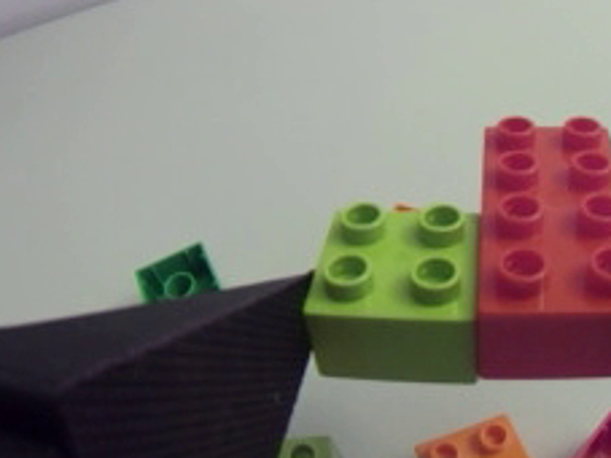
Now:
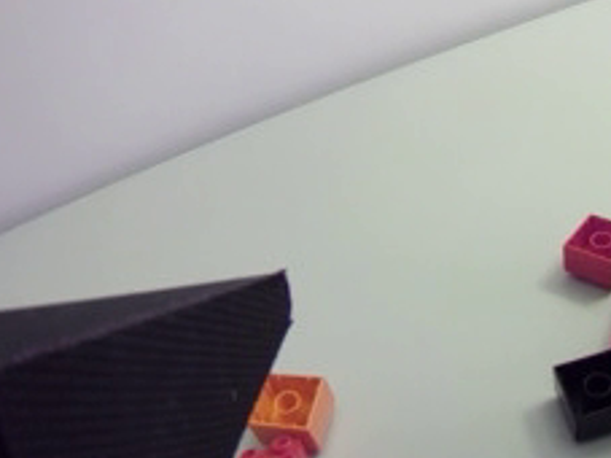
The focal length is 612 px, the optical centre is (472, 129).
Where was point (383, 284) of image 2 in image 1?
hidden
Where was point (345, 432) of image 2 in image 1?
hidden
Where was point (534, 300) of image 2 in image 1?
out of view
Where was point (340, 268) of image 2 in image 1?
[476, 102]
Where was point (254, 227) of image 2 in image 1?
[372, 44]
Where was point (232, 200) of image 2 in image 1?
[347, 13]
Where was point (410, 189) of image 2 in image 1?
[555, 35]
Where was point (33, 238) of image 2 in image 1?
[103, 28]
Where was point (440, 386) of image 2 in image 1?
hidden
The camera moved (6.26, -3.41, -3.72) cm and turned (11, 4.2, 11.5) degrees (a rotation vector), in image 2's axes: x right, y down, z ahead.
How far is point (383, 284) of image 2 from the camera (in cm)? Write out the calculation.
Same point in image 1: hidden, so can't triangulate
Depth by eye ≈ 34.6 cm
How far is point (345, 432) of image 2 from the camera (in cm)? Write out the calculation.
Same point in image 1: hidden, so can't triangulate
Depth by eye ≈ 25.8 cm
